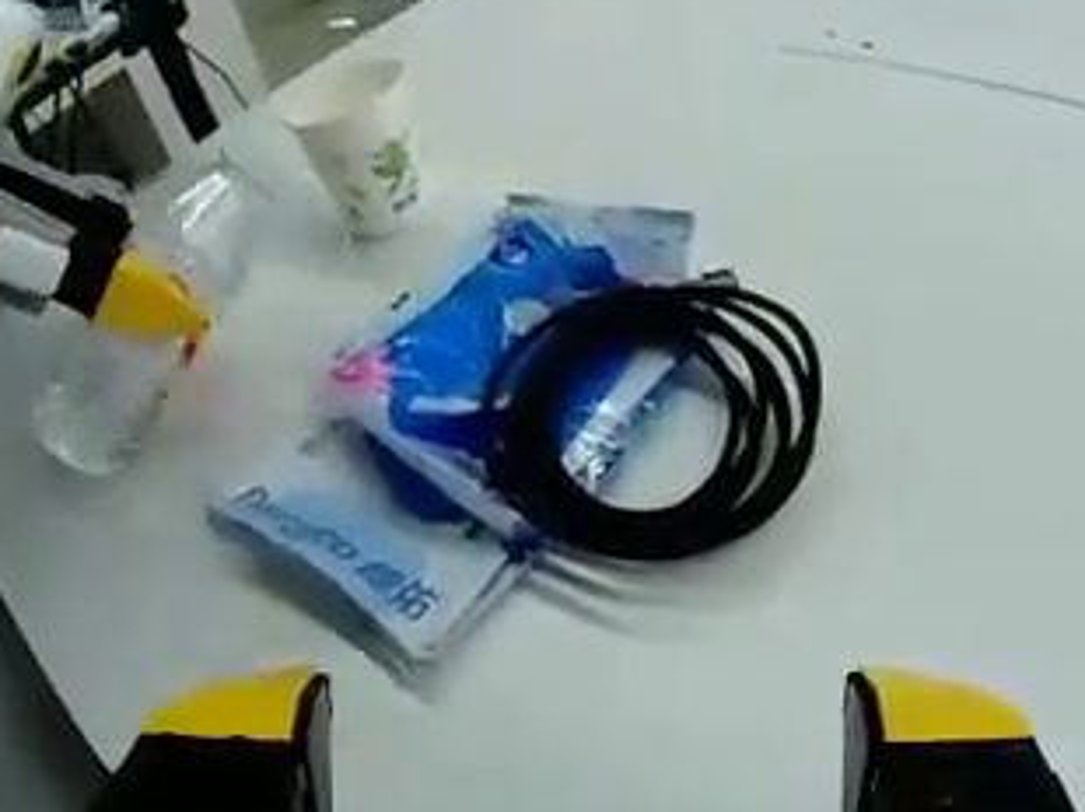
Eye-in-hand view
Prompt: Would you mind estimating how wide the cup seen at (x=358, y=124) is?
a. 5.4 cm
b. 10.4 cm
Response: a

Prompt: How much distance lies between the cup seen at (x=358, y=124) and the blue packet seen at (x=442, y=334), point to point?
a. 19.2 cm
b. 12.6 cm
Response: b

